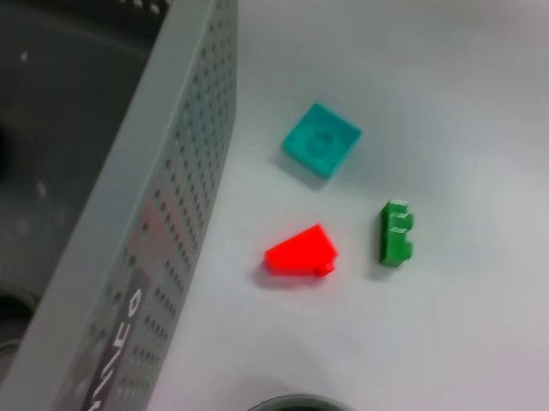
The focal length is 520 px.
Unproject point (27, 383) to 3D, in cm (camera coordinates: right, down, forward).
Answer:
(-4.4, 3.2, 9.6)

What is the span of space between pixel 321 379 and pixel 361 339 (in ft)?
0.09

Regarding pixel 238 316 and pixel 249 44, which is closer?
pixel 238 316

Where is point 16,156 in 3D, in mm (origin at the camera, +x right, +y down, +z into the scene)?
(-134, -28, 280)

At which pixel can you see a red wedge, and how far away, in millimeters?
(301,252), 255 millimeters

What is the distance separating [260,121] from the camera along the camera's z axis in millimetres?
298

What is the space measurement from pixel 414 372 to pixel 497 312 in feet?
0.17

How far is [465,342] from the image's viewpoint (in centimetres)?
25.8

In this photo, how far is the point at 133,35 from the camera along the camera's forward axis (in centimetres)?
30.3

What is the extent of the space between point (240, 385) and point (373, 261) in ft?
0.30

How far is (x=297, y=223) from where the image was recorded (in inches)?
10.88

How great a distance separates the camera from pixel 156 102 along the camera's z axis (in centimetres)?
11.9

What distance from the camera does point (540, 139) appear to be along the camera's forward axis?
30.0cm

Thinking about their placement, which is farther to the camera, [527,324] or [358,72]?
[358,72]

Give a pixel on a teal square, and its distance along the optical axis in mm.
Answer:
(322, 142), 283 mm

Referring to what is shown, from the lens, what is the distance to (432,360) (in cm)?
25.4

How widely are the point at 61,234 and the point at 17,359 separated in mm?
180

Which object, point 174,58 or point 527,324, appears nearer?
point 174,58

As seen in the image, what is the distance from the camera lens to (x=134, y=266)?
0.493ft
